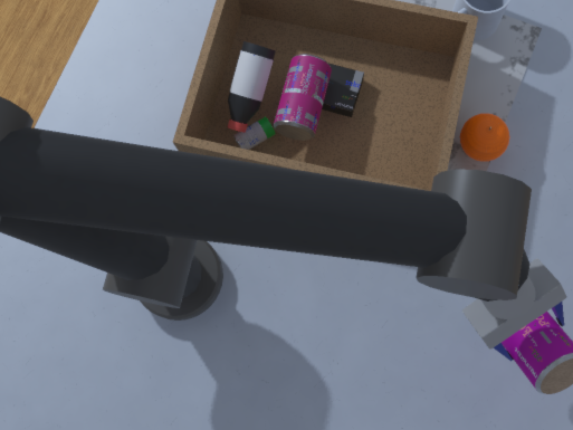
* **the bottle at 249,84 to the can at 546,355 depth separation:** 21.6 cm.
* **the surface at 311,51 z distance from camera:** 118.3 cm.
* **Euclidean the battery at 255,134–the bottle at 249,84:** 8.6 cm.
